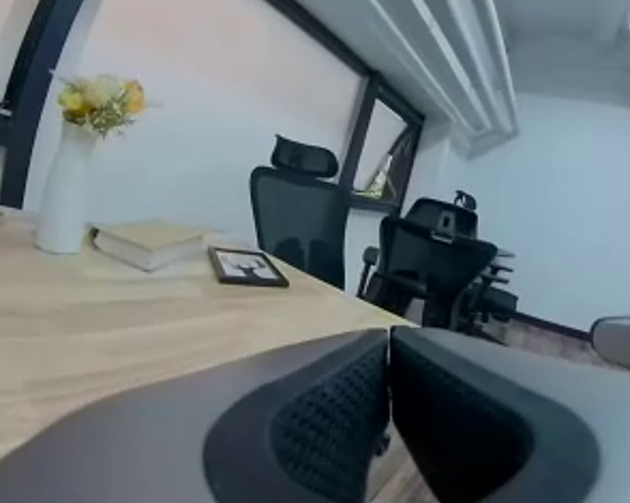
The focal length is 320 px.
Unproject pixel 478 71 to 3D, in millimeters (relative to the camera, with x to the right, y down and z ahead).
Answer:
(1100, -1218, 1785)

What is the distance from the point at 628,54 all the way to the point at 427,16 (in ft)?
9.245

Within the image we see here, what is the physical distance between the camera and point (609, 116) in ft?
7.215

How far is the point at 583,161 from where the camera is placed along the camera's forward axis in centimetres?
242.1

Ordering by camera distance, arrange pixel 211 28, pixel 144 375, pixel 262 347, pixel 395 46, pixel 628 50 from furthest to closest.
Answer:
pixel 628 50, pixel 395 46, pixel 211 28, pixel 262 347, pixel 144 375

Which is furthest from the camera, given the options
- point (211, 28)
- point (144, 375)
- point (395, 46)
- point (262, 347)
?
point (395, 46)

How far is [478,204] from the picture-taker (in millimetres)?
3132

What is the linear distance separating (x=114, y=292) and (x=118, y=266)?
0.111 metres

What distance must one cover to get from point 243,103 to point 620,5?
339.7cm

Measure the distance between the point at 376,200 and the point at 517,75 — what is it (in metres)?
2.291

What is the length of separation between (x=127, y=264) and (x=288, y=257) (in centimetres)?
73.2

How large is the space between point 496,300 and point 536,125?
6.599ft

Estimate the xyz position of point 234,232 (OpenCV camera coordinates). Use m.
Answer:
(-0.390, -0.087, 1.600)

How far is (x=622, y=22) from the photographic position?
1704mm

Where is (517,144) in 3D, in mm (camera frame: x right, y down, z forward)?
(2118, -1078, 2828)

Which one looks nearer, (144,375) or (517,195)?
(144,375)

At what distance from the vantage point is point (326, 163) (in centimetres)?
146.1

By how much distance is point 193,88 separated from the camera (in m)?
1.176

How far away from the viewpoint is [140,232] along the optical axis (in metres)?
0.687

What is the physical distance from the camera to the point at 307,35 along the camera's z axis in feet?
4.748

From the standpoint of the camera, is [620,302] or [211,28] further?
[620,302]

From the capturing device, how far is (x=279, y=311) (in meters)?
0.612

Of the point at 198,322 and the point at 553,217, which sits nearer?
the point at 198,322
